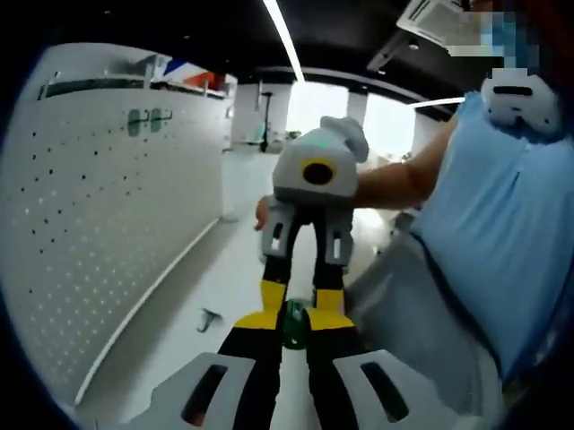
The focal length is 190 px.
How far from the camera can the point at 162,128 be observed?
0.262 m

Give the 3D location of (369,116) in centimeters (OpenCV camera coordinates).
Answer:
(218.0, -284.9, 436.4)

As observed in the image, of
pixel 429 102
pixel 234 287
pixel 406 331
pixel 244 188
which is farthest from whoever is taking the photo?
pixel 429 102

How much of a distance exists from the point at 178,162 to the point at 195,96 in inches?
6.12

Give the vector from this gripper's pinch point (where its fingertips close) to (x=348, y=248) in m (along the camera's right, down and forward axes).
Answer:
(0.052, -0.026, 0.029)

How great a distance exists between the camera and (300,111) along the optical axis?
4603 mm

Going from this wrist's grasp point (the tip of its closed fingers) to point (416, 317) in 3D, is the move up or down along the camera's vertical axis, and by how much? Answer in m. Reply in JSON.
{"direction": "down", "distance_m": 0.085}

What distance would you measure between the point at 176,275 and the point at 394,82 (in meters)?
5.254

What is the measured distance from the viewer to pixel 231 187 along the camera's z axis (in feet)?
2.841

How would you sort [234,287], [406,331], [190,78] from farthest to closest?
[190,78]
[234,287]
[406,331]

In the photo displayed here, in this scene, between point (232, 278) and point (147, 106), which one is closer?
point (147, 106)

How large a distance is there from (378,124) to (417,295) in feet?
17.934

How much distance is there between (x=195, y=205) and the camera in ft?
1.450

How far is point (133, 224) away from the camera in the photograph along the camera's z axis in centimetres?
24.1

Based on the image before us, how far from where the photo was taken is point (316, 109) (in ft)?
15.037

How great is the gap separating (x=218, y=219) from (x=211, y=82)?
4.509 m

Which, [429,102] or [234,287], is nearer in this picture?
[234,287]

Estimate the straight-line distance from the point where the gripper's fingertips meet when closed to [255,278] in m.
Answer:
0.281

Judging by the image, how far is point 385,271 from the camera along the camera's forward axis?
293 millimetres

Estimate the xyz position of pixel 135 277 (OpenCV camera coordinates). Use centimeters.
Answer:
(-27.9, 10.5, 25.1)

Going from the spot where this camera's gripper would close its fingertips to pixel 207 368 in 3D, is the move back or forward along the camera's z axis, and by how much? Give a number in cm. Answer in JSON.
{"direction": "back", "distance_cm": 8.0}

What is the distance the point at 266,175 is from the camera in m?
1.127

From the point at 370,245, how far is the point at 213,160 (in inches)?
77.18

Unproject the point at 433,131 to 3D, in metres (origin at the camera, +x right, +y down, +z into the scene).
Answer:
(4.300, -2.641, 4.028)

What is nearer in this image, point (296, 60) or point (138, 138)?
point (138, 138)

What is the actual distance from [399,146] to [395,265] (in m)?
5.521

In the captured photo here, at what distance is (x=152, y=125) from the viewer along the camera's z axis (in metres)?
0.232
